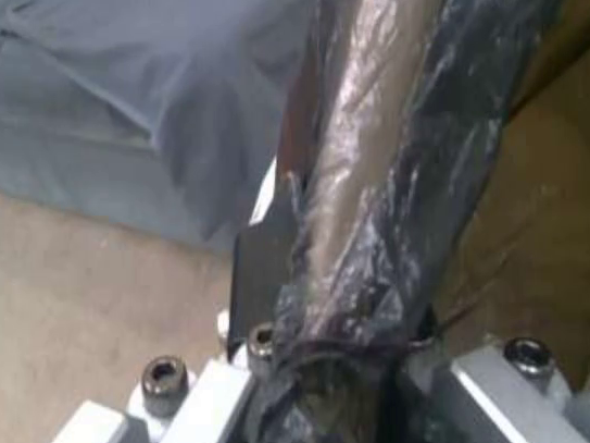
Say which is nearer to the lens: pixel 100,236 or pixel 258,64.
pixel 258,64

Distance from pixel 260,78 to pixel 230,31? Round it.
3 inches

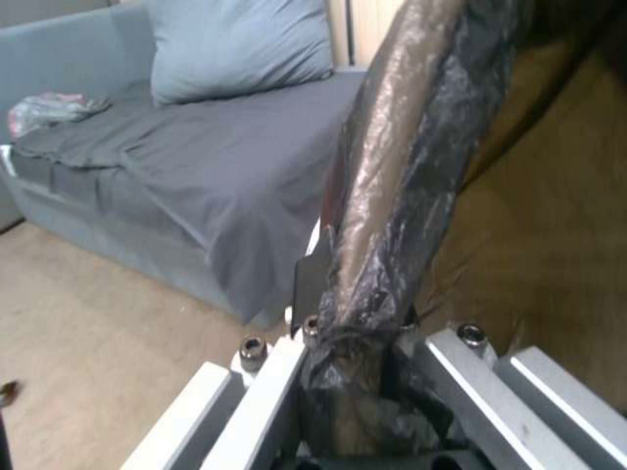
Say which is nearer to the lens: pixel 71,31 or pixel 177,158.
pixel 177,158

Distance from pixel 302,235 to pixel 29,172? Round it.
39 inches

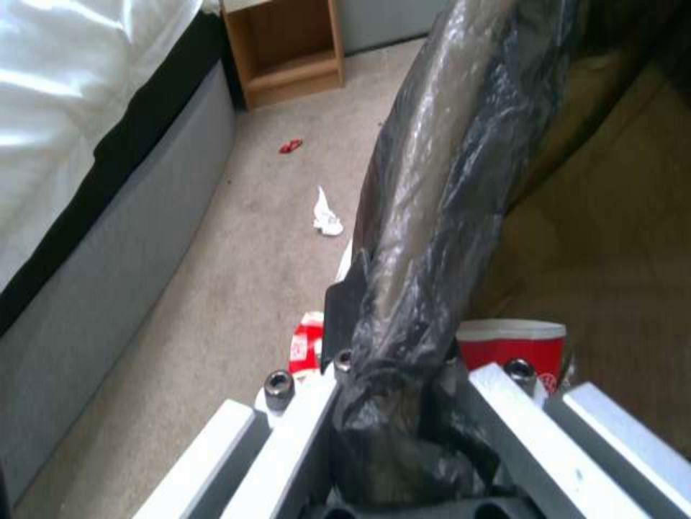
Say which is nearer to the lens: pixel 162,224 or pixel 68,360.
pixel 68,360

Distance from pixel 96,192 to pixel 66,188? Round it.
4 inches

